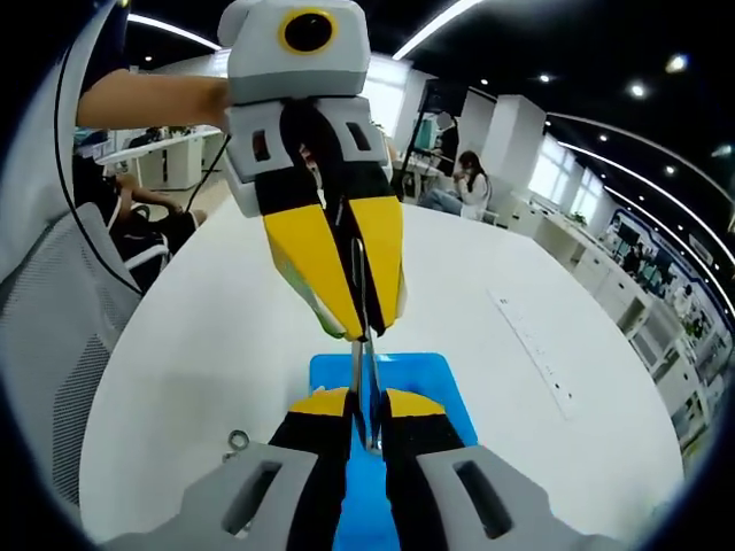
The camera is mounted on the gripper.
camera-to-surface at (311, 264) distance - 7 cm
the surface at (478, 290) observed depth - 43 cm
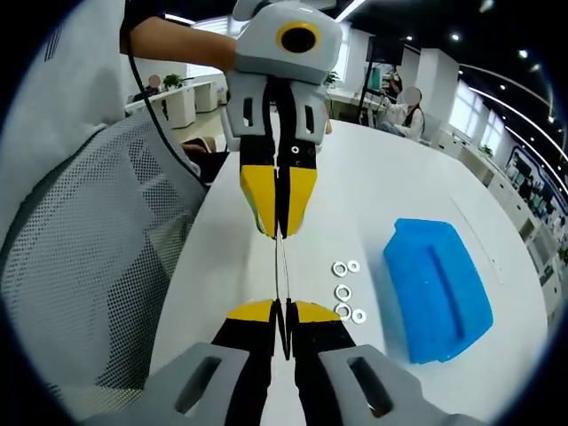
camera-to-surface at (217, 310) distance - 15 cm
the surface at (332, 77) observed depth - 241 cm
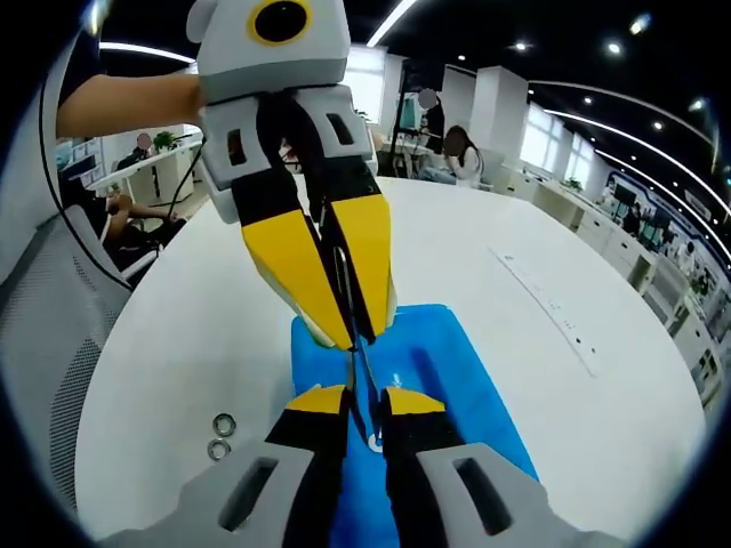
camera-to-surface at (195, 377) distance - 15 cm
the surface at (266, 311) observed depth - 23 cm
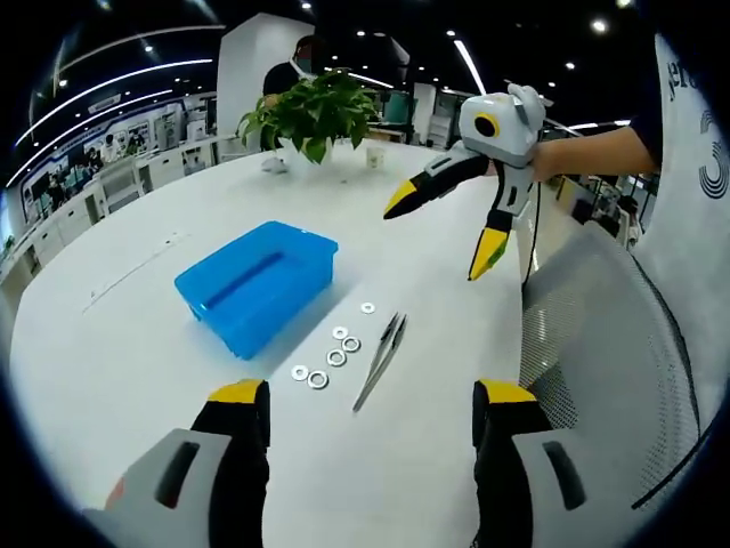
camera-to-surface at (236, 377) distance - 18 cm
the tweezers at (383, 347) observed depth - 23 cm
